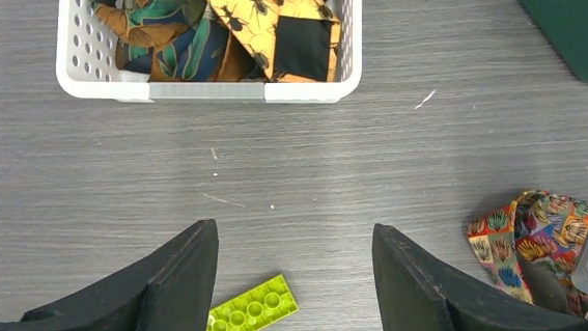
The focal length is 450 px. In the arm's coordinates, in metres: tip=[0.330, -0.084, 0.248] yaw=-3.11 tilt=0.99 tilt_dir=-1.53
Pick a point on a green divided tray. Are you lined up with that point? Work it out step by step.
Green divided tray: pixel (266, 304)
Where the gripper would land, going straight down: (299, 228)
Error right in the image ≈ -0.027 m
Error up in the image ≈ -0.061 m
Image right, in the arm's axes = (cos(yaw), sin(yaw)) = (cos(-3.11), sin(-3.11)) = (-1.000, -0.032)
Image up, in the arm's axes = (-sin(yaw), cos(yaw)) = (0.032, -1.000)
Move = error right × image right + error up × image up = -0.027 × (-1.000, -0.032) + (-0.061) × (0.032, -1.000) = (0.025, 0.062) m
Goal = tip + move = (0.330, -0.084) + (0.025, 0.062) = (0.355, -0.022) m
Length of the move = √(0.025² + 0.062²) = 0.067 m
Lined up (within 0.02 m)? 0.067 ≥ 0.02, so no
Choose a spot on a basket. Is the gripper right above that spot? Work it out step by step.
Basket: pixel (79, 57)
Where the gripper would land, going straight down: (299, 228)
Error right in the image ≈ -0.159 m
Error up in the image ≈ 0.124 m
Image right, in the arm's axes = (cos(yaw), sin(yaw)) = (cos(-3.11), sin(-3.11)) = (-1.000, -0.032)
Image up, in the arm's axes = (-sin(yaw), cos(yaw)) = (0.032, -1.000)
Move = error right × image right + error up × image up = -0.159 × (-1.000, -0.032) + 0.124 × (0.032, -1.000) = (0.163, -0.119) m
Goal = tip + move = (0.330, -0.084) + (0.163, -0.119) = (0.493, -0.203) m
Length of the move = √(0.163² + (-0.119)²) = 0.202 m
Lined up (within 0.02 m)? 0.202 ≥ 0.02, so no
